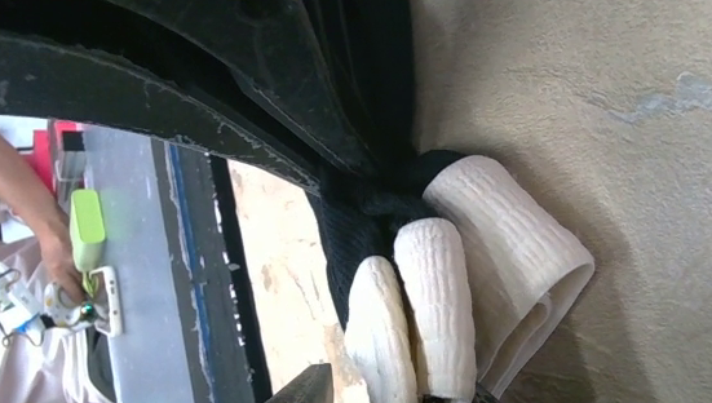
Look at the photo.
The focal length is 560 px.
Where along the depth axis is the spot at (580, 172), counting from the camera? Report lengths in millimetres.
113 millimetres.
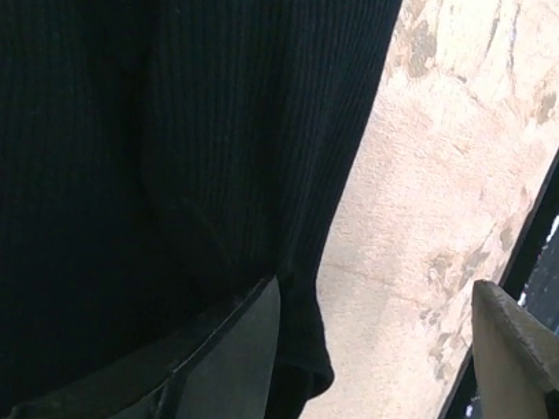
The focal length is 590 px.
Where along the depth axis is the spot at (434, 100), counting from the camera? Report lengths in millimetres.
174 millimetres.
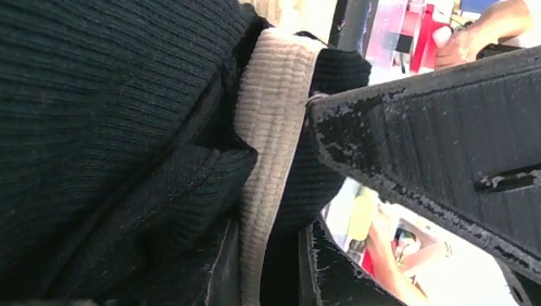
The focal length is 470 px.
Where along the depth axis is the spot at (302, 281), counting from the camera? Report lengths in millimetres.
88 millimetres.
